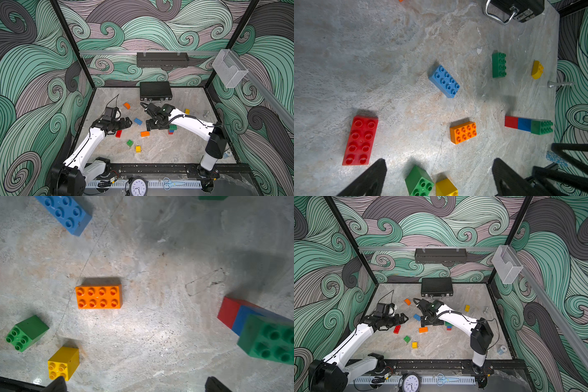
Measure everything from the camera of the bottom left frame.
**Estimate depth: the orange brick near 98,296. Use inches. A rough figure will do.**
8 in

